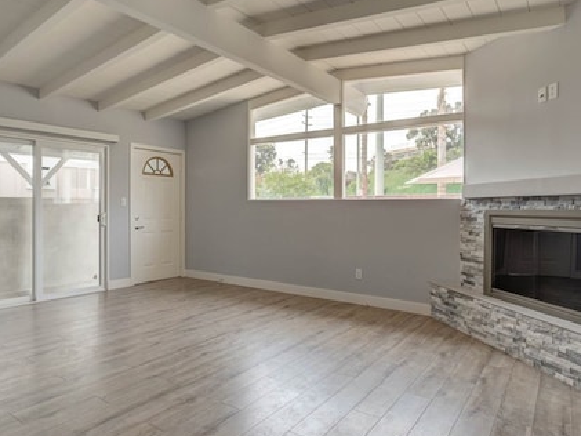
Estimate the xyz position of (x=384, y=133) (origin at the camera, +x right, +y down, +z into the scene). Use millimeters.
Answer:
(1106, -1014, 5063)

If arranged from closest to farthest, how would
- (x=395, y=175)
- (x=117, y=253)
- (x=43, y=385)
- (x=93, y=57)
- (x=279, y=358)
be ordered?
(x=43, y=385), (x=279, y=358), (x=93, y=57), (x=395, y=175), (x=117, y=253)

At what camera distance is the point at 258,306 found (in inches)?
195

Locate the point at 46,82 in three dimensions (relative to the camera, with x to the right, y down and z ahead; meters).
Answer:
(-2.91, -1.62, 4.75)

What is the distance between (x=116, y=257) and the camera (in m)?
5.94

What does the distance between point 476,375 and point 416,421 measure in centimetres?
91

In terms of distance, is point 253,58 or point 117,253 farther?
point 117,253

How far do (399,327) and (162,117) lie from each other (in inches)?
180

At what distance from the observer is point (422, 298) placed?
15.6ft

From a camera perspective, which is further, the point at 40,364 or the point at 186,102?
the point at 186,102

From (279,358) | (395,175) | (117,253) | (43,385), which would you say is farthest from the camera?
(117,253)

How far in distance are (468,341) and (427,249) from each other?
1.18 meters

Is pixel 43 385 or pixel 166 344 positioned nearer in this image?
pixel 43 385

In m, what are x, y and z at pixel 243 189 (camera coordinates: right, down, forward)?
(-0.72, -0.43, 6.27)

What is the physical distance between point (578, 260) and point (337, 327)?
206cm

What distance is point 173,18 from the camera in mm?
2980

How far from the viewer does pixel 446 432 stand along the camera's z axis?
7.54 feet

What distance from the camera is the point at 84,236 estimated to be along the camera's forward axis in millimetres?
5537

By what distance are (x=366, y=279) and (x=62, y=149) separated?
4233mm

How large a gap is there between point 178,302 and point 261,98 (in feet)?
10.2

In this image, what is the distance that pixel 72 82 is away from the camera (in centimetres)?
438

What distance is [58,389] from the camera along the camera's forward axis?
2.63 metres

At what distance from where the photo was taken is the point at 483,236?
418cm
